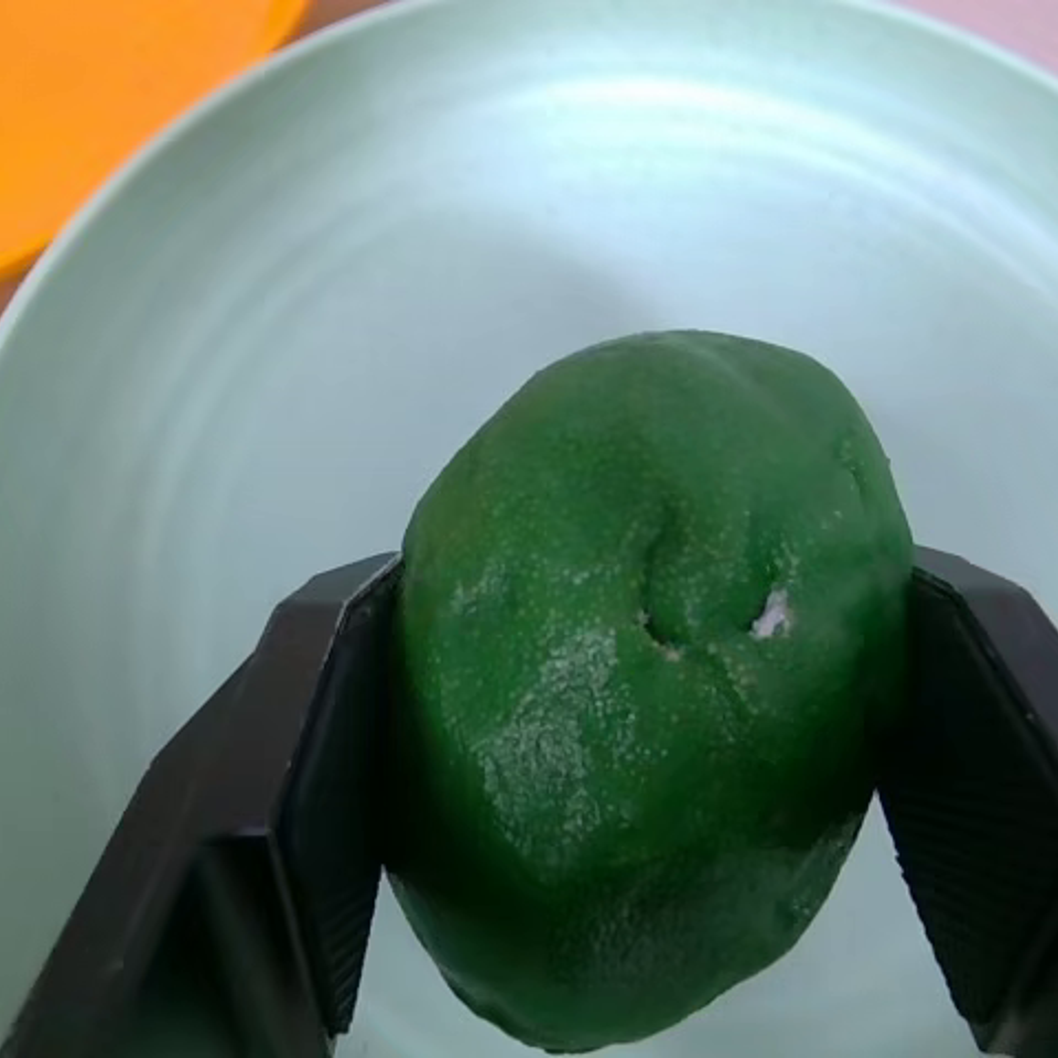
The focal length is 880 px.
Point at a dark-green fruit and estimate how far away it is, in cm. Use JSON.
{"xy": [651, 633], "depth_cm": 6.9}
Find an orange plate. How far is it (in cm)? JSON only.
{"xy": [20, 131], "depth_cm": 14.8}
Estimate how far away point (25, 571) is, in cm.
11.7
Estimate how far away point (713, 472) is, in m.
0.073
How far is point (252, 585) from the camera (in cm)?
12.2
